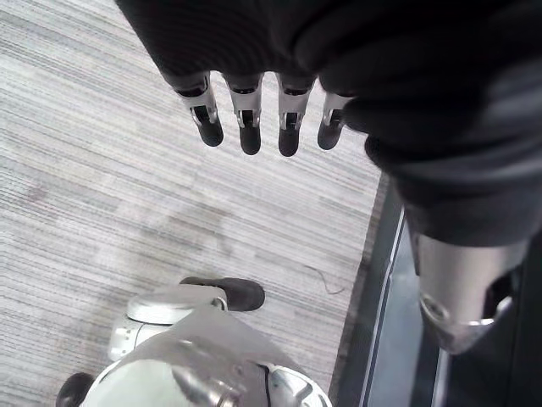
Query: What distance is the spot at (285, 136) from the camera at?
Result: 17.3 cm.
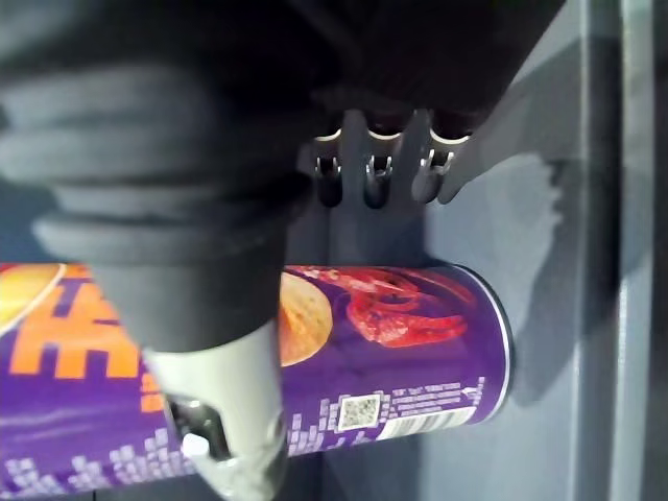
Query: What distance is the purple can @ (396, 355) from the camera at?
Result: 12.2 cm.
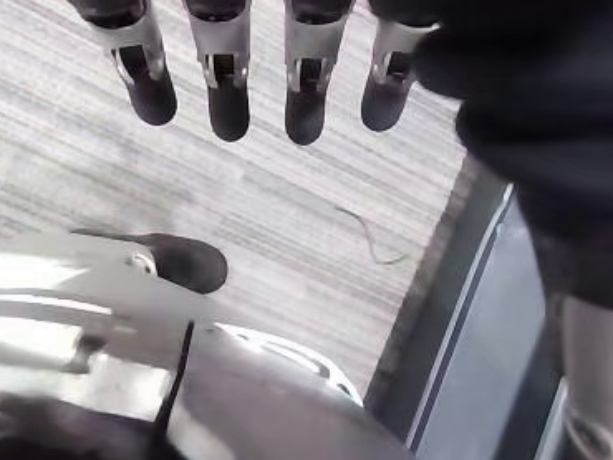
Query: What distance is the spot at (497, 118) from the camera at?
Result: 6.7 cm.
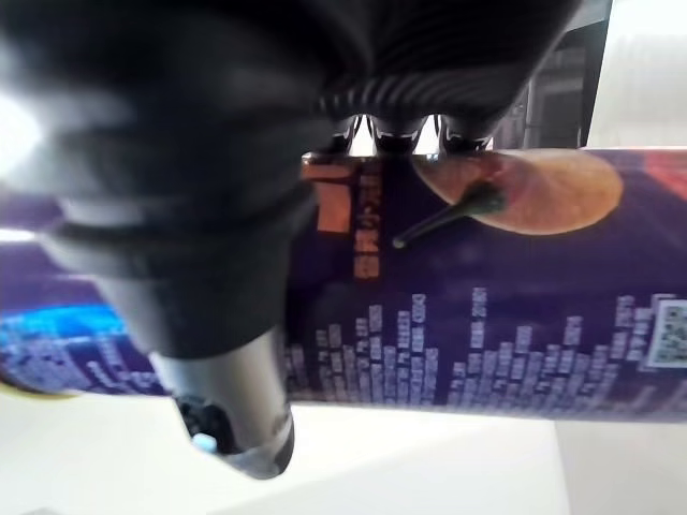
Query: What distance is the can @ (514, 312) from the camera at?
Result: 7.3 cm.
